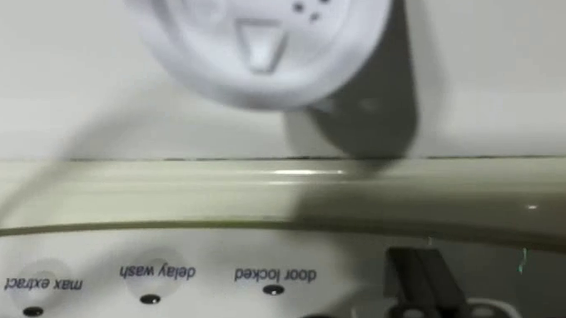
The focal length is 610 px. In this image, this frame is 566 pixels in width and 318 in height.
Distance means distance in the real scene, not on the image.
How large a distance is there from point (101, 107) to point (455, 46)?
116 mm

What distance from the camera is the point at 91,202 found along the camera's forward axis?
209 mm

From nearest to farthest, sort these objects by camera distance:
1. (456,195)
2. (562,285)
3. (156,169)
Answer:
(562,285)
(456,195)
(156,169)

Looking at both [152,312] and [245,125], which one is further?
[245,125]

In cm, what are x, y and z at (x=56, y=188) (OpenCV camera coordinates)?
(-7.8, 1.1, 21.5)

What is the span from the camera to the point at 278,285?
182mm

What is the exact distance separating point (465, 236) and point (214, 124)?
0.292 feet

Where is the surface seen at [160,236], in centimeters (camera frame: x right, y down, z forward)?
(-4.0, 2.5, 19.8)

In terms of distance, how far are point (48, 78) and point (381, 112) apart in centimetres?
10.9

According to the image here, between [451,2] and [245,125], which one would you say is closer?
[451,2]

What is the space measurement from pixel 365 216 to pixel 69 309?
3.77 inches

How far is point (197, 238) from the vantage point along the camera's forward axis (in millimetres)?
195

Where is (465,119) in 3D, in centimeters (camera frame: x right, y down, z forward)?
(5.8, -1.2, 19.4)

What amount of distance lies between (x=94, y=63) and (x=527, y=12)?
13.3 cm

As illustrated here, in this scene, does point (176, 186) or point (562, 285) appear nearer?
point (562, 285)

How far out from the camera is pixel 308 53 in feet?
0.323

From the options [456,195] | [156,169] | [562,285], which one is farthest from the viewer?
[156,169]

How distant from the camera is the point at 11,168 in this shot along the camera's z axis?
0.731 feet

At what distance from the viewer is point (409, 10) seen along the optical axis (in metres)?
0.180

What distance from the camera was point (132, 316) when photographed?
7.12 inches

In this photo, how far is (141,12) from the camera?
0.098 metres

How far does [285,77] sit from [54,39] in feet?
0.410

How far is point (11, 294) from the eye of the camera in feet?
0.625
